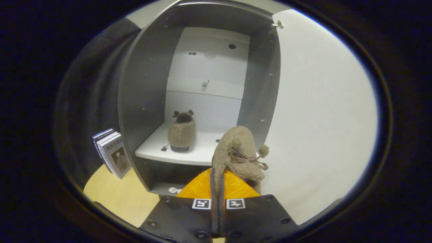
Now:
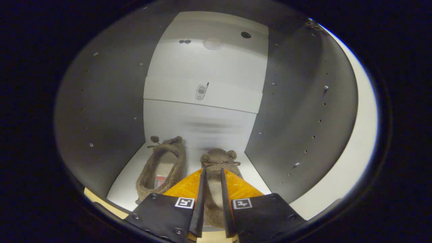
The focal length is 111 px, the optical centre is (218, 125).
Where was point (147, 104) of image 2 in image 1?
[168, 94]
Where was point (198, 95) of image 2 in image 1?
[202, 88]
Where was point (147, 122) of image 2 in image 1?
[168, 106]
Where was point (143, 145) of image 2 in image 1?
[164, 123]
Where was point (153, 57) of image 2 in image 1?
[171, 64]
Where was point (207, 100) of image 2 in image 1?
[208, 91]
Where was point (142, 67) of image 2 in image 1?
[166, 70]
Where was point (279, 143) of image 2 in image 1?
[253, 112]
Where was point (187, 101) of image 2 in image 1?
[195, 92]
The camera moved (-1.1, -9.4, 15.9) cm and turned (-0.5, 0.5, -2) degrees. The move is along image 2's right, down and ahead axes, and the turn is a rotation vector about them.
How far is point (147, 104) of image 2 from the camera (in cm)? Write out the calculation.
In image 1: (168, 94)
Lens distortion: too large to triangulate
Depth by eye ≈ 25.5 cm
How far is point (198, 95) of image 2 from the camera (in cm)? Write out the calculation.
In image 1: (202, 88)
Lens distortion: too large to triangulate
Depth by eye ≈ 27.4 cm
